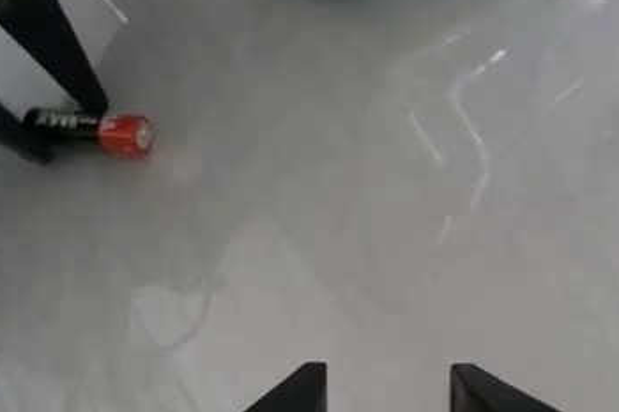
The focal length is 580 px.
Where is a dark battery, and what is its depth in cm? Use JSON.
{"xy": [119, 131], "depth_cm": 21.2}
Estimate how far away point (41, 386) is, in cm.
18.6
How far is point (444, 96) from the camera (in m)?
0.209
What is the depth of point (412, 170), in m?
0.197
